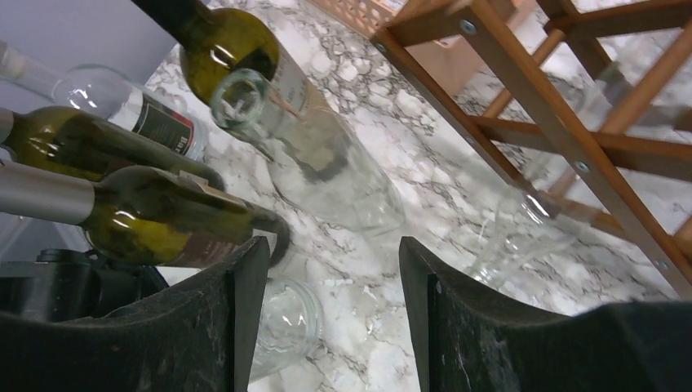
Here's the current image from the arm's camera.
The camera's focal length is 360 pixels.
1. Which side edge of the image is the rack at (599, 151) not close to, left or right?
[A] right [B] left
[B]
2. Where should a robot be, left or right of the rack at (599, 151), to pull it away from the side edge of the picture it's nearest?
[A] right [B] left
[B]
3. If this photo were printed on thin paper, held up to a light and viewed from the back, on which side would the wine bottle at (59, 139) be: right or left?
[A] right [B] left
[A]
